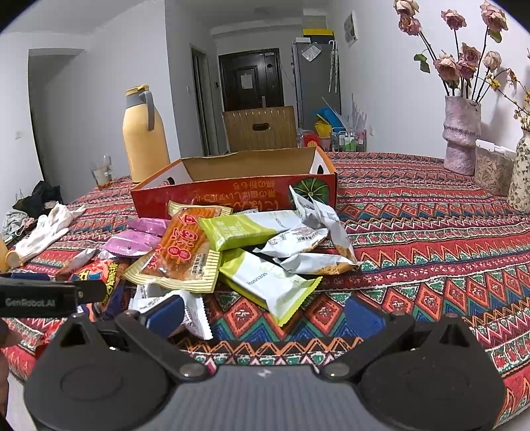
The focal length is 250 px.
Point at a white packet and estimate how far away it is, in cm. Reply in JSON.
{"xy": [300, 238], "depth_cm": 24.9}
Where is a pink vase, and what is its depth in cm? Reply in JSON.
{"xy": [459, 154], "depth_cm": 53.6}
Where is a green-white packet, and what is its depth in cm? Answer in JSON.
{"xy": [280, 292], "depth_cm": 20.2}
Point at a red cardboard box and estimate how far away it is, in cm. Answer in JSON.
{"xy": [243, 180], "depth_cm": 33.4}
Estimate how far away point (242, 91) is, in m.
4.193
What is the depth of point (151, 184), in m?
0.416
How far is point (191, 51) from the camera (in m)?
2.744
